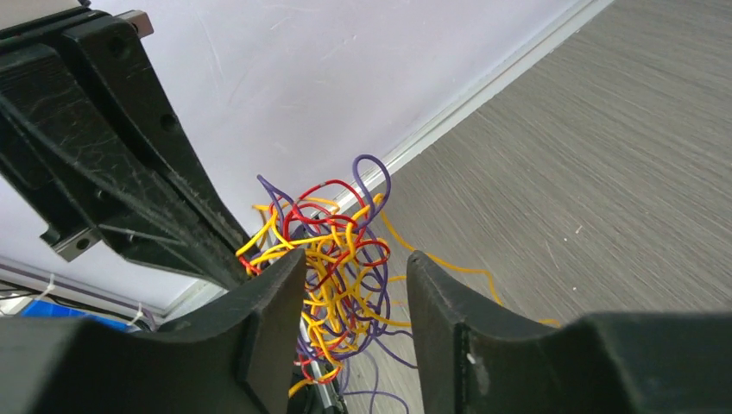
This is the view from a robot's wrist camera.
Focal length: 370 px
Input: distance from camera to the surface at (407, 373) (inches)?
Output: about 16.7 inches
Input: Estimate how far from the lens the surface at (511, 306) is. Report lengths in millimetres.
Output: about 401 millimetres
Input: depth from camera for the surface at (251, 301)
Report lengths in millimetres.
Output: about 90 millimetres
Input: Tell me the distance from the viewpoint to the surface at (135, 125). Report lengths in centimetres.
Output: about 14.8 centimetres
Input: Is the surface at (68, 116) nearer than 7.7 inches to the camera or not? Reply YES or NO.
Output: YES
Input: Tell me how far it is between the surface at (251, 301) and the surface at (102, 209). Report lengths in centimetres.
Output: about 12.1 centimetres
